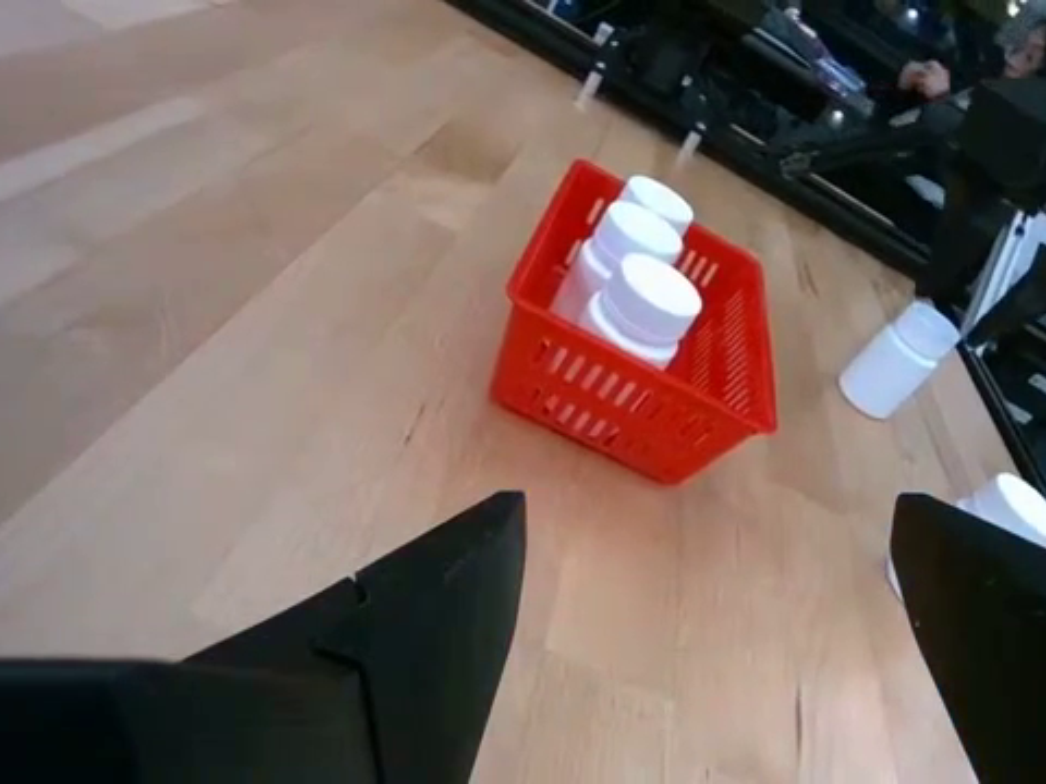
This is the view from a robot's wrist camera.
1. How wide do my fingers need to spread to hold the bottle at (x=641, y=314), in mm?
36 millimetres
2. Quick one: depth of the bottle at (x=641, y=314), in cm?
Approximately 27.4 centimetres.
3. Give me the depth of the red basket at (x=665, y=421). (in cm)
Depth: 28.5 centimetres.
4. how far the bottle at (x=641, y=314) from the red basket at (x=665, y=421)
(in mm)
roughly 44 millimetres
